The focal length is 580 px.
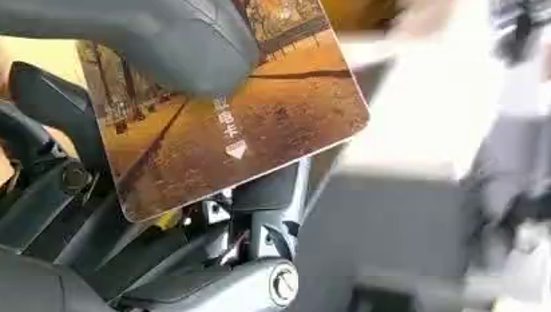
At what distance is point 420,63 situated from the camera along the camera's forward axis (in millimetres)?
660

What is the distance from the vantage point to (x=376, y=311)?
2.930 m

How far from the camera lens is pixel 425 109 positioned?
2.279 feet

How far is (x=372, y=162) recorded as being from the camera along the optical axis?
79.2cm
